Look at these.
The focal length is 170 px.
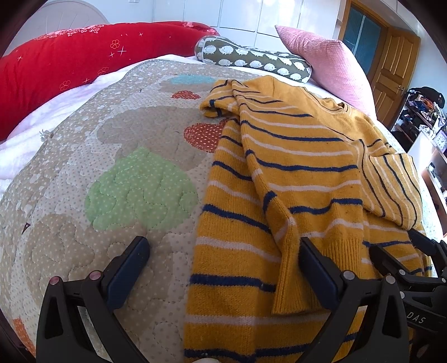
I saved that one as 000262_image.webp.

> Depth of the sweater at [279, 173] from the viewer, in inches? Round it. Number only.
5
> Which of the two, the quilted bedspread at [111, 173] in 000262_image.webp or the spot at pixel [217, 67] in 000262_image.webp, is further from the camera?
spot at pixel [217, 67] in 000262_image.webp
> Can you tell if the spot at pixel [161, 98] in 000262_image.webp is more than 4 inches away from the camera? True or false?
True
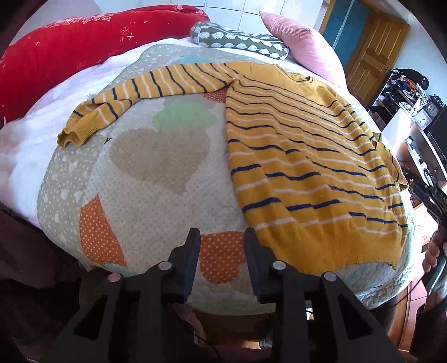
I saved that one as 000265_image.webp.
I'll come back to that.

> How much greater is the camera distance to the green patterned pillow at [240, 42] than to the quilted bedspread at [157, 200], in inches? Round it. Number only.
13
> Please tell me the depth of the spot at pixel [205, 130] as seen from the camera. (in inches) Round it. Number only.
9
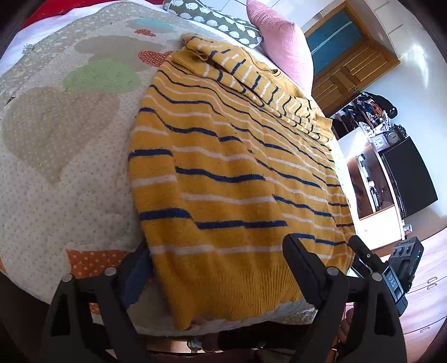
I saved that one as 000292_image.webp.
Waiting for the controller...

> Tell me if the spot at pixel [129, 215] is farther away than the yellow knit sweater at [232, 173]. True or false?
False
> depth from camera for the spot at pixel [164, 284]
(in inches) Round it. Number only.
3
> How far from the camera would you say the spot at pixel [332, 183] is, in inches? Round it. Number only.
11
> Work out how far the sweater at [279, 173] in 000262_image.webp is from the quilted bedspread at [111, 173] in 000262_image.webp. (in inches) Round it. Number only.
6
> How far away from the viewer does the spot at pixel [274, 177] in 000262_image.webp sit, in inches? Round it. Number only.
5
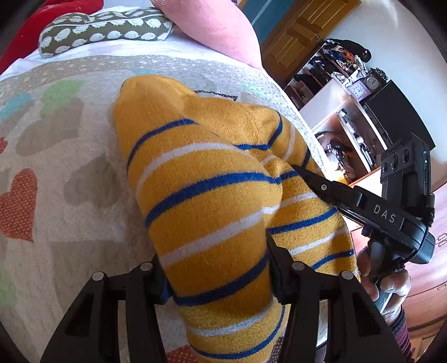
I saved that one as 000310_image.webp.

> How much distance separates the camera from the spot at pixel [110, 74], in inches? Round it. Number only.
8
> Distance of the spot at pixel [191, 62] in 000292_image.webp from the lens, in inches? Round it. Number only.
8
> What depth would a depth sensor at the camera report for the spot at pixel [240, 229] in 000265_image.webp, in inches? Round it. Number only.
6
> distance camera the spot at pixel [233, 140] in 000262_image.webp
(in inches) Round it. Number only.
6
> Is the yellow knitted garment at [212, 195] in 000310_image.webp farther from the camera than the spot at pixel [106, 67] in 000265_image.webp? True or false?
False
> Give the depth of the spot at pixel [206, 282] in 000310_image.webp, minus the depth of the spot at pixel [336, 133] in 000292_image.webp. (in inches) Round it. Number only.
-68
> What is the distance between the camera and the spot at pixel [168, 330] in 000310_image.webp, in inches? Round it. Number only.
5
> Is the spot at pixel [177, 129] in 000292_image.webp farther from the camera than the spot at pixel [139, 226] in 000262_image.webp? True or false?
True
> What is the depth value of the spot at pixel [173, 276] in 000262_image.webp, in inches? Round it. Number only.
3
